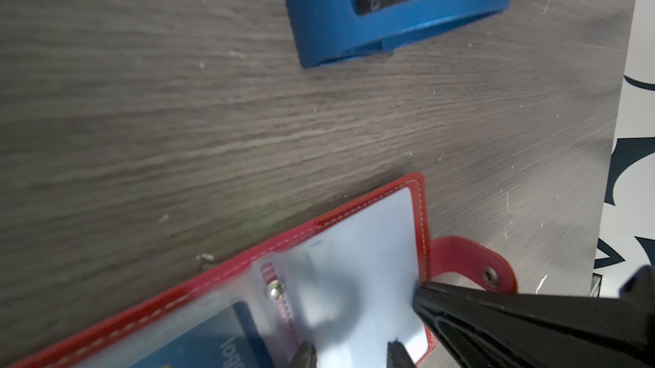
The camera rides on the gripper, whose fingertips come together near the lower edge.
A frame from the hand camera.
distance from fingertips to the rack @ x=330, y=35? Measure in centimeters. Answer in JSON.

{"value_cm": 10.0}

